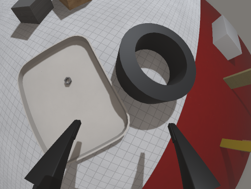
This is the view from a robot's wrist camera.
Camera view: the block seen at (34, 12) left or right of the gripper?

Left

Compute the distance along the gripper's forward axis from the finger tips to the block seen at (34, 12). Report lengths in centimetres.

Around 10.7 centimetres

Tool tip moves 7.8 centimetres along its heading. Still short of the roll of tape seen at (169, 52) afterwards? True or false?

True

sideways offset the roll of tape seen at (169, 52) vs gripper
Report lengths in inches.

Right 2.8 inches

